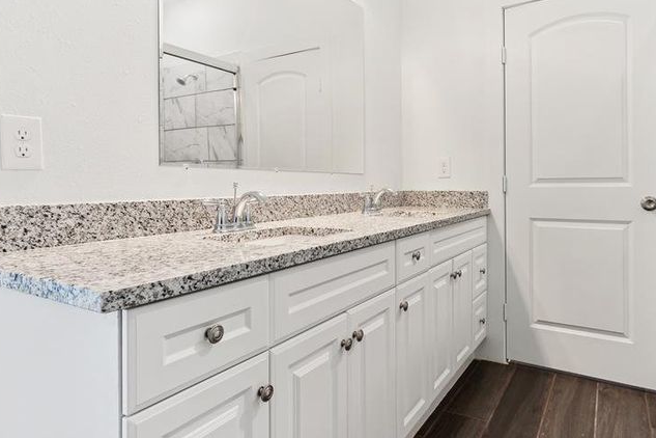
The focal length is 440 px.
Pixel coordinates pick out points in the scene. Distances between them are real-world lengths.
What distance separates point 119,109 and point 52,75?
172 millimetres

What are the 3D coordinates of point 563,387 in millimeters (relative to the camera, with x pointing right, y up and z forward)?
(1118, -794, 2040)

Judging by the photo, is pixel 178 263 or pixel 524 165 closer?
pixel 178 263

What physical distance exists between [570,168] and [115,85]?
6.47 feet

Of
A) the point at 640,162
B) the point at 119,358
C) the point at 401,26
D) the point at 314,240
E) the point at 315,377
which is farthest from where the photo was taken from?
the point at 401,26

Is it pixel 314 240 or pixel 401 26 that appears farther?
pixel 401 26

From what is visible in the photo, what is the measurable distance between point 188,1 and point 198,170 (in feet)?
1.73

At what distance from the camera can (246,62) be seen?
1.59 m

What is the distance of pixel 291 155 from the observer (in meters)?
1.81

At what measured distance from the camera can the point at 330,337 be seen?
1088mm

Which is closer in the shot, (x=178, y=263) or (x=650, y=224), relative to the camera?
(x=178, y=263)

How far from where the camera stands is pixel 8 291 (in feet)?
2.84

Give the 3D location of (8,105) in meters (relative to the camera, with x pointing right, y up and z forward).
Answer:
(-0.70, 0.25, 1.02)

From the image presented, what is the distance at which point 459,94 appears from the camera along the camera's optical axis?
2367 mm

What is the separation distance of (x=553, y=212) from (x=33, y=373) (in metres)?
2.12

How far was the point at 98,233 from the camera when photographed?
1.16 metres

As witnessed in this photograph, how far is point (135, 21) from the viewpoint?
4.05ft

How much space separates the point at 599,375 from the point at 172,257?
211cm

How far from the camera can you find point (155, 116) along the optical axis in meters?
1.31

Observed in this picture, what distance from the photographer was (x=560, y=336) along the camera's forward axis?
2.16 metres

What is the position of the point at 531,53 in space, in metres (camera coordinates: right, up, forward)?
(1.06, 0.86, 2.12)

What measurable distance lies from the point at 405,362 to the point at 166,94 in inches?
44.3

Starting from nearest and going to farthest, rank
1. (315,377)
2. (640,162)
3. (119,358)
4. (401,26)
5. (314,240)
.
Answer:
(119,358)
(315,377)
(314,240)
(640,162)
(401,26)
